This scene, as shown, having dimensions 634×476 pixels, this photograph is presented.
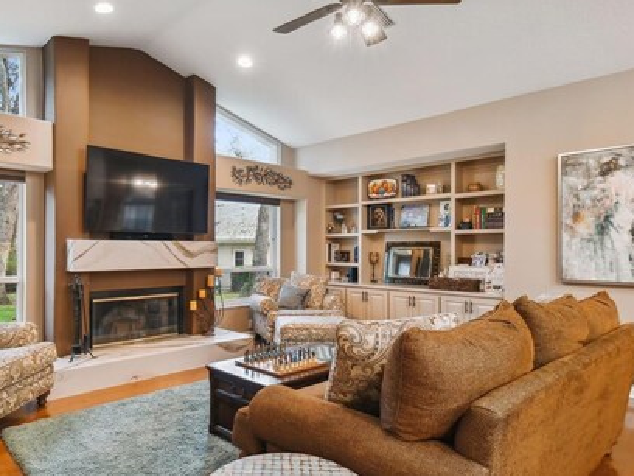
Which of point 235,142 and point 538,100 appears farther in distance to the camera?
point 235,142

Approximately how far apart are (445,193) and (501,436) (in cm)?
463

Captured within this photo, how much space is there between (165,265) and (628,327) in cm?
402

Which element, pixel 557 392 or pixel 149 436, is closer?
pixel 557 392

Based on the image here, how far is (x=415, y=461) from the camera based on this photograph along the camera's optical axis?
1501 mm

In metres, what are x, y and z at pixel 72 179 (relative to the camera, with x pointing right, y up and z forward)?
(-2.40, 0.57, 4.25)

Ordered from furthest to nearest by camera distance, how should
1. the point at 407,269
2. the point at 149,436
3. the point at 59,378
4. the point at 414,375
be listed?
the point at 407,269, the point at 59,378, the point at 149,436, the point at 414,375

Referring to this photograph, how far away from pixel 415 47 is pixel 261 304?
324cm

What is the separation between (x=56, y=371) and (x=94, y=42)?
10.8ft

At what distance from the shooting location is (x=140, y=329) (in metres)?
4.90

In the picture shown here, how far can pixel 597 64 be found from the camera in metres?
4.34

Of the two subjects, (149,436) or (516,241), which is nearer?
(149,436)

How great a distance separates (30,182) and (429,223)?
4.59 meters

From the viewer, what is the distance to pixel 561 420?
6.24 ft

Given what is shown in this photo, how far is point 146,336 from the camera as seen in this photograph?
4941mm

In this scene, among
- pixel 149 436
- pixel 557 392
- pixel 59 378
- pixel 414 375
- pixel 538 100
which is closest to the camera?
pixel 414 375

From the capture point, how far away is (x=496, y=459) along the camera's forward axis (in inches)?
57.0

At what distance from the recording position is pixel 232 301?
6.15 meters

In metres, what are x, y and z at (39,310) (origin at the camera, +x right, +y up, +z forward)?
(-2.79, -0.72, 4.26)

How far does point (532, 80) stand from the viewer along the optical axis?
4.66 metres

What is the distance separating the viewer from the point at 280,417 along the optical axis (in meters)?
1.89

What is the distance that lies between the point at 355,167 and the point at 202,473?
180 inches

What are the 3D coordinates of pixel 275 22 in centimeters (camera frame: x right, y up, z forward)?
(-40, 197, 431)
